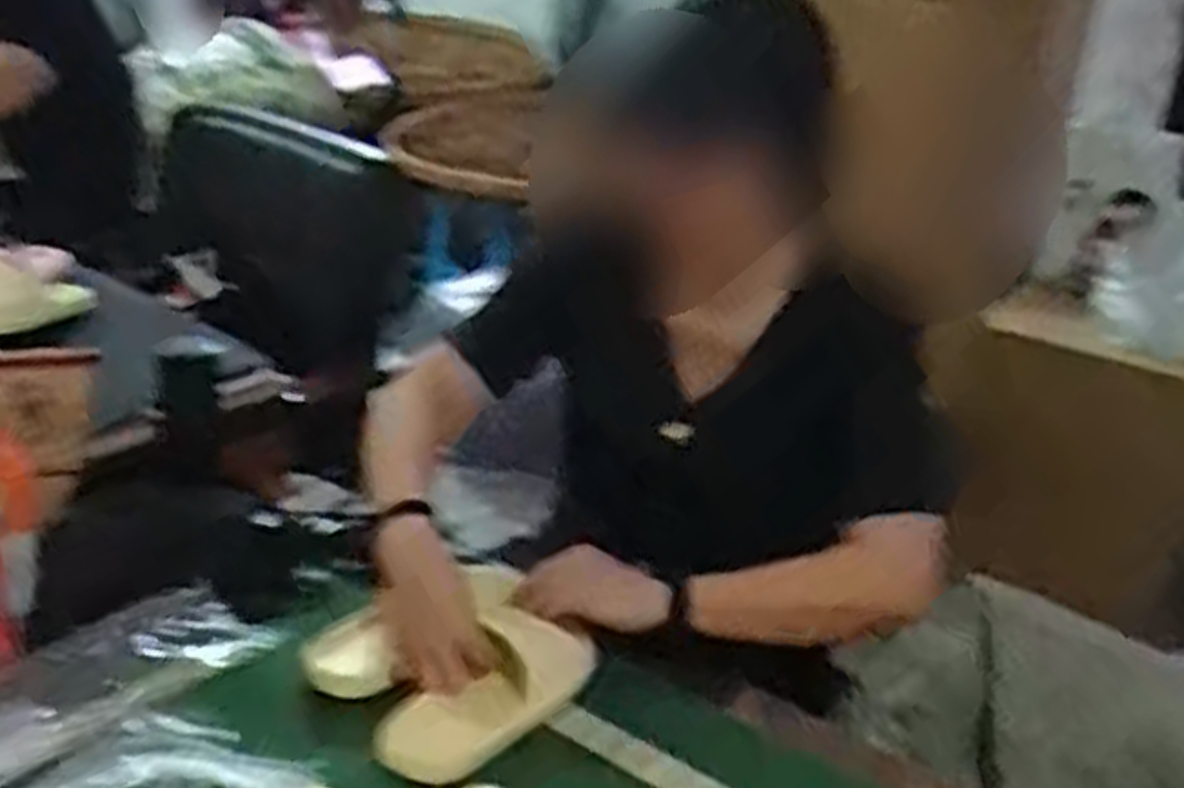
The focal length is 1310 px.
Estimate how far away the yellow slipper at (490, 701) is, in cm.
114.1
